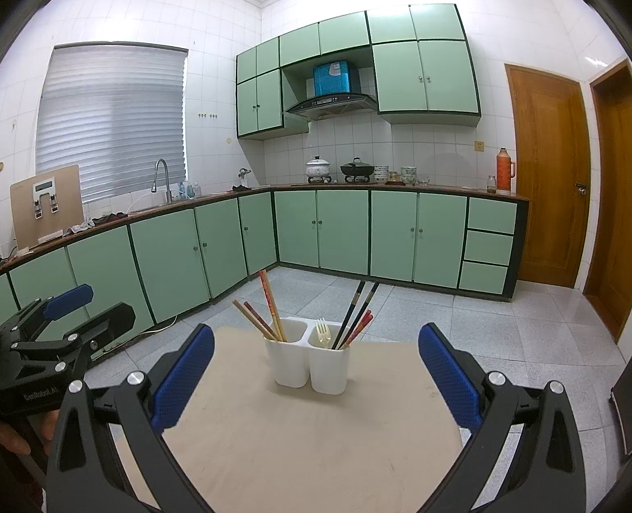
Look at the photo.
What's the additional depth of point 392,53 compared with point 439,453? (Unit: metres) Reply in plain English. Answer: I'd say 1.12 meters.
What distance is point 127,183 from the camera at? (Unit: metres) Reply in plain English. Answer: Close to 1.50 meters.
Verify: point 527,291 has smaller depth from the camera than point 339,401. Answer: No.
